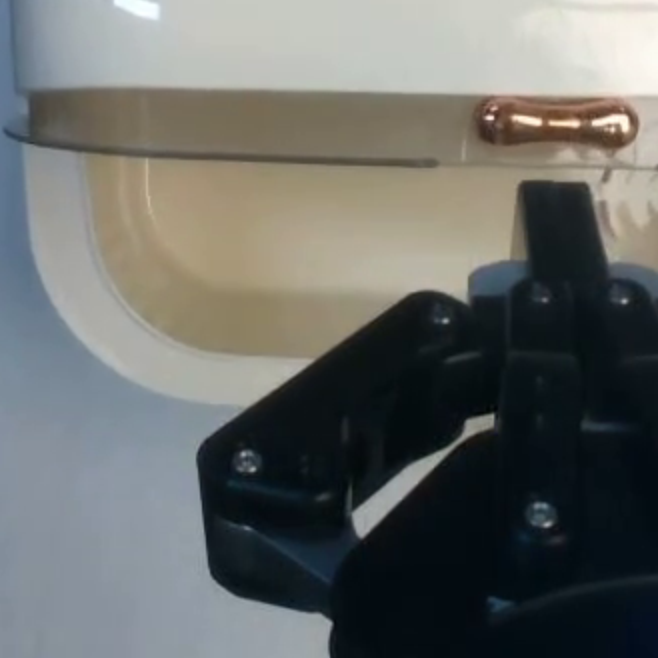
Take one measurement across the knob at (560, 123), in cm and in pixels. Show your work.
Physical size ≈ 4.5 cm
Edge pixels: (474, 122), (638, 125)
Size in pixels = √((638 − 474)² + (125 − 122)²) = 164 px
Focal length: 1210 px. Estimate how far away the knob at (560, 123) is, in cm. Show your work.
Depth = focal length × physical size / size in pixels = 1210 × 4.5 / 164 = 33.2 cm
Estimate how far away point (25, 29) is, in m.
0.34
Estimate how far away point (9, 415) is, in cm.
63.3
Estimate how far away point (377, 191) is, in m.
0.60
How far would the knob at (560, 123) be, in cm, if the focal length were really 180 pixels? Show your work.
Depth = focal length × physical size / size in pixels = 180 × 4.5 / 164 = 4.9 cm
